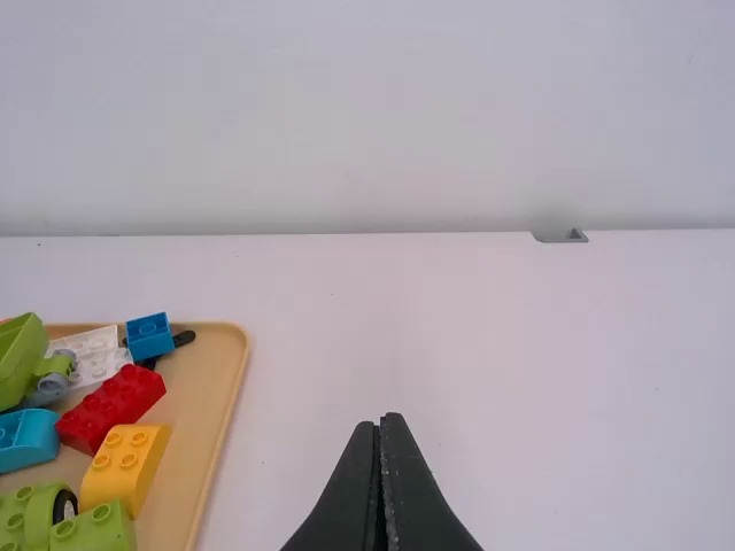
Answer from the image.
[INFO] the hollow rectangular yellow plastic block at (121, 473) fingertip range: 24.3 centimetres.
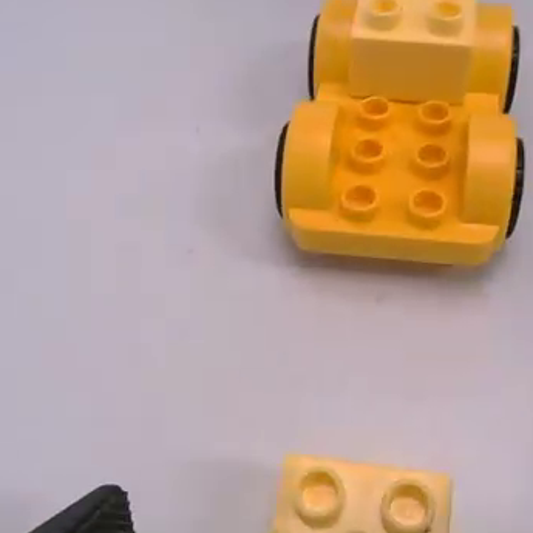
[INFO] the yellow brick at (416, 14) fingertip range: 12.9 centimetres.
